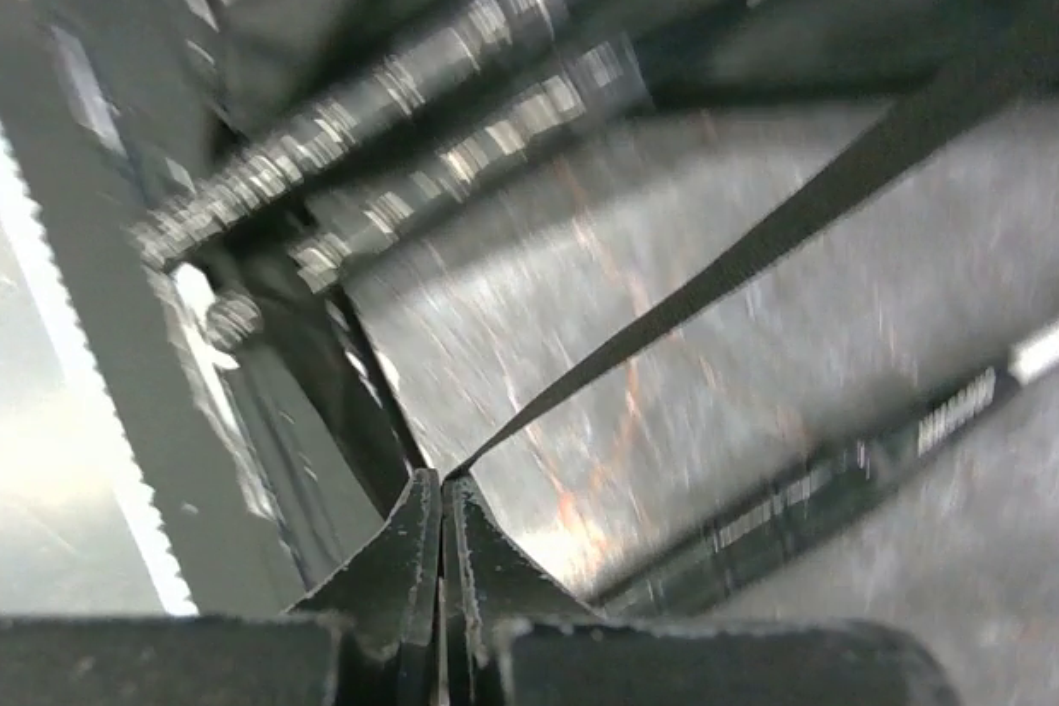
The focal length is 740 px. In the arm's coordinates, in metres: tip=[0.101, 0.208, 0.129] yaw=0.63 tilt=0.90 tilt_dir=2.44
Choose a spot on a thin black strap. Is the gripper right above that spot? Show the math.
Thin black strap: pixel (1054, 41)
Spot straight below the gripper: (546, 438)
Offset right in the picture ≈ 0.153 m
Offset up in the picture ≈ 0.121 m
Picture right, in the arm's axes = (cos(yaw), sin(yaw)) = (cos(0.63), sin(0.63)) = (0.808, 0.589)
Picture up, in the arm's axes = (-sin(yaw), cos(yaw)) = (-0.589, 0.808)
Move = offset right * picture right + offset up * picture up = 0.153 * (0.808, 0.589) + 0.121 * (-0.589, 0.808) = (0.052, 0.188) m
Target = tip + move = (0.101, 0.208) + (0.052, 0.188) = (0.153, 0.396) m
Distance to move = sqrt(0.052^2 + 0.188^2) = 0.195 m
Lined up (within 0.02 m)? 0.195 >= 0.02, so no
